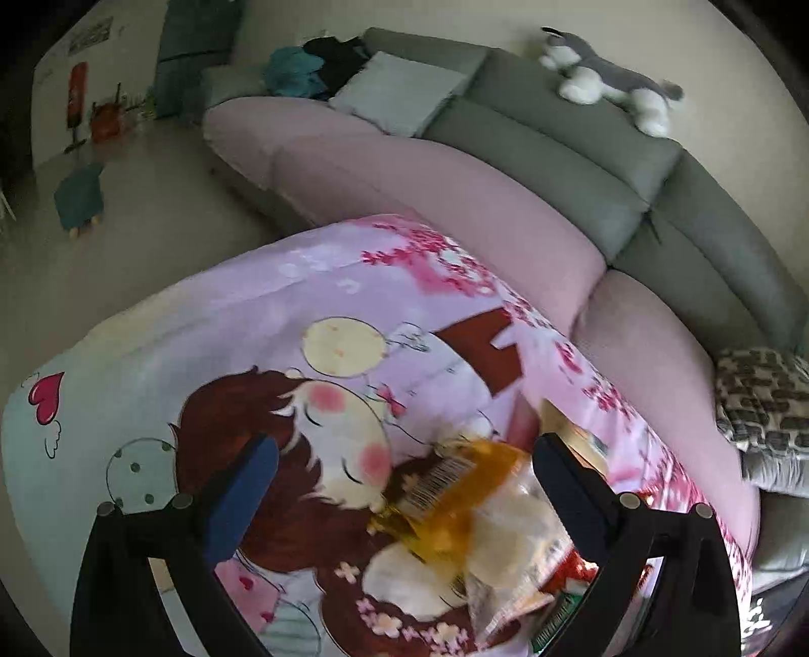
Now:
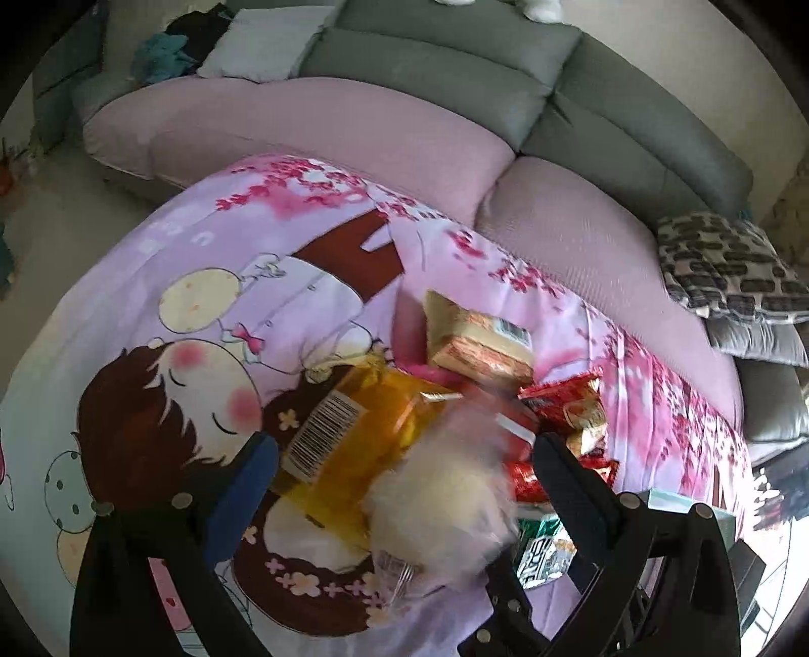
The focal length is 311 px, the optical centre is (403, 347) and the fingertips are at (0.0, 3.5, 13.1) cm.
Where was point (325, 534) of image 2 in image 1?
[421, 586]
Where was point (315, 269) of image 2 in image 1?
[453, 353]
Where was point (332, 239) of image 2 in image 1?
[467, 328]
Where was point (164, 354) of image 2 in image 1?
[302, 387]
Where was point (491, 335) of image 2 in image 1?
[586, 448]
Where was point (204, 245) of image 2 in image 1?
[349, 293]
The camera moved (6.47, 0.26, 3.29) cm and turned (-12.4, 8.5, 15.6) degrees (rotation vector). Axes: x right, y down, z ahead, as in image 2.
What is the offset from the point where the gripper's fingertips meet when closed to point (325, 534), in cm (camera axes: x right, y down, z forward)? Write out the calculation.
In image 1: (421, 586)
Lens distortion: too large to triangulate
Depth ≈ 14.9 cm
Right of the camera ≈ -4.4 cm
Down from the camera ≈ 10.6 cm
Offset = (right, down, depth) − fingertips = (-4.4, 10.6, 14.9) − (0.0, 3.5, 13.1) = (-4.4, 7.1, 1.8) cm
Would closing now pinch that exact spot? no
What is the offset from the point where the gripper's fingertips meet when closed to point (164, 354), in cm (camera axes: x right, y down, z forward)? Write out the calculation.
In image 1: (302, 387)
Lens distortion: too large to triangulate
Depth ≈ 16.3 cm
Right of the camera ≈ -16.0 cm
Down from the camera ≈ 0.4 cm
Offset = (right, down, depth) − fingertips = (-16.0, 0.4, 16.3) − (0.0, 3.5, 13.1) = (-16.0, -3.1, 3.2) cm
Would closing now pinch that exact spot? no
